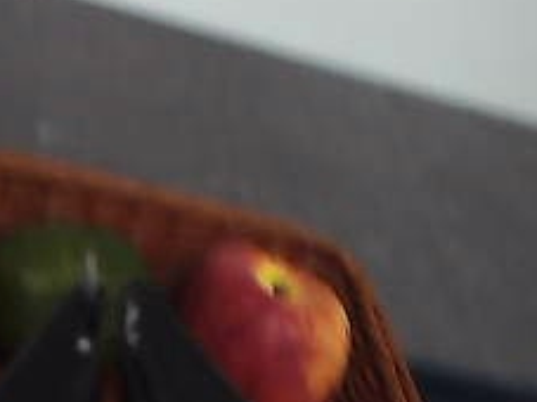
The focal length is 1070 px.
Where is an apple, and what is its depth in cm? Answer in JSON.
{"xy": [270, 325], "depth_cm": 40.0}
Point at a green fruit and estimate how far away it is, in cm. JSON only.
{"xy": [20, 282], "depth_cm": 40.7}
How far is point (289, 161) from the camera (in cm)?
68.2
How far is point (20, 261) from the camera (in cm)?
41.2
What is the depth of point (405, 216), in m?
0.673
